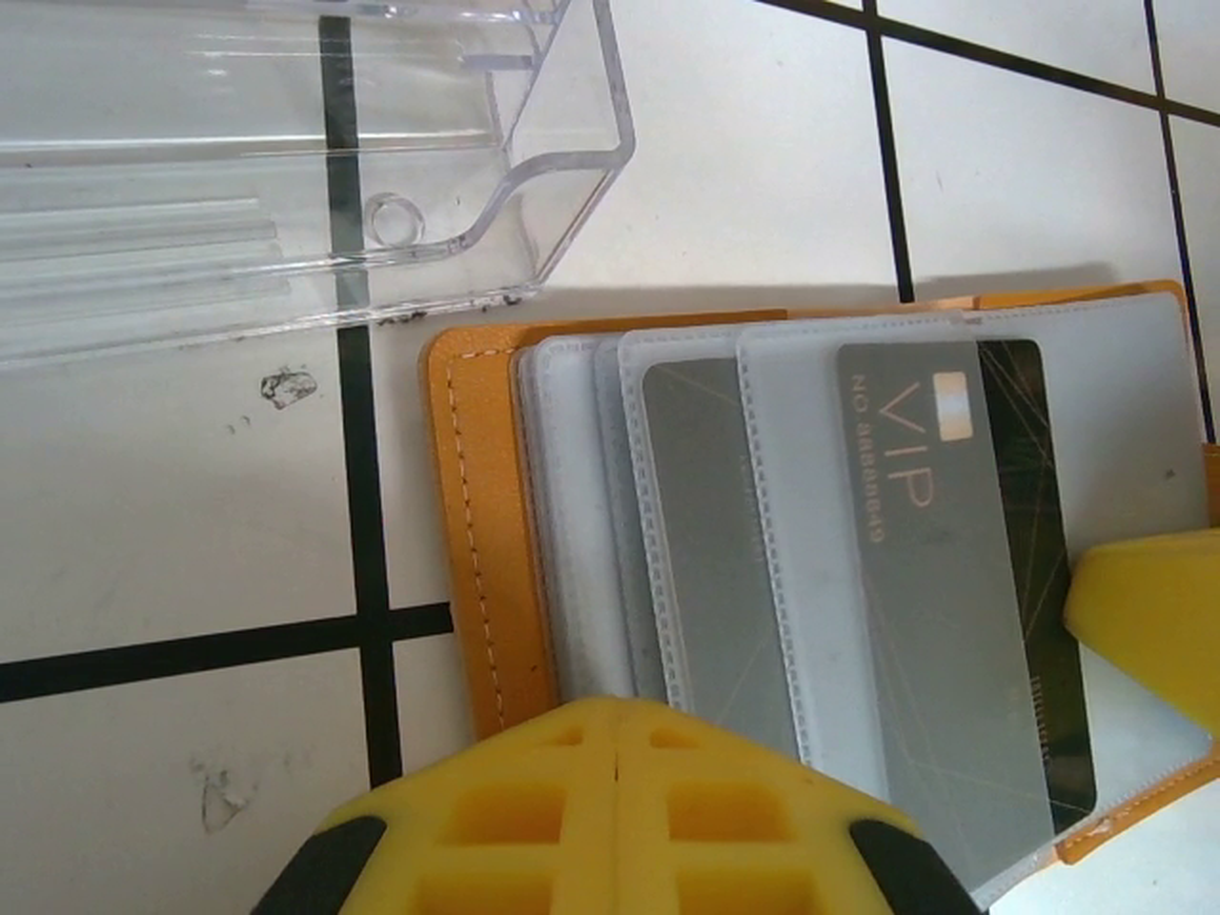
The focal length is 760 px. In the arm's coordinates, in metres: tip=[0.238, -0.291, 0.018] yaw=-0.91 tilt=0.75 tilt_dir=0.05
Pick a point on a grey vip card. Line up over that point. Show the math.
Grey vip card: pixel (717, 570)
Going straight down, the gripper lands at: (579, 720)
Error right in the image ≈ 0.011 m
Error up in the image ≈ 0.021 m
Image right, in the arm's axes = (cos(yaw), sin(yaw)) = (cos(-0.91), sin(-0.91)) = (0.614, -0.790)
Image up, in the arm's axes = (-sin(yaw), cos(yaw)) = (0.790, 0.614)
Move = error right × image right + error up × image up = 0.011 × (0.614, -0.790) + 0.021 × (0.790, 0.614) = (0.023, 0.004) m
New position = tip + move = (0.238, -0.291) + (0.023, 0.004) = (0.261, -0.287) m
Length of the move = √(0.023² + 0.004²) = 0.023 m
Lined up already (within 0.02 m)? 0.023 ≥ 0.02, so no
